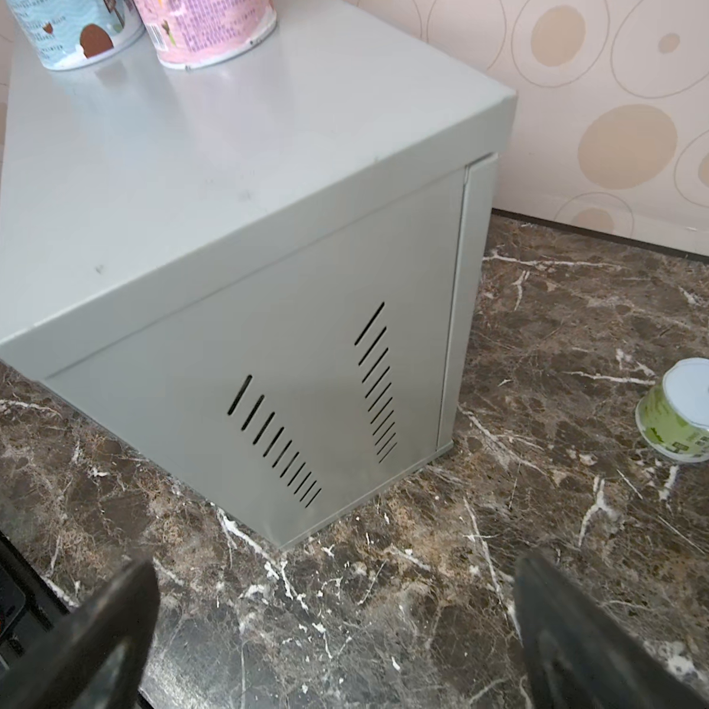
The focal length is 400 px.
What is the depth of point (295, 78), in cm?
19.4
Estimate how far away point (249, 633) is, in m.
0.379
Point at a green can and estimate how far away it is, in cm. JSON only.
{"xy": [703, 407], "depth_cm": 36.1}
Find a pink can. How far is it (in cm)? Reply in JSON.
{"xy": [199, 33], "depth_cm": 21.2}
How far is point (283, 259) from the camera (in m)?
0.158
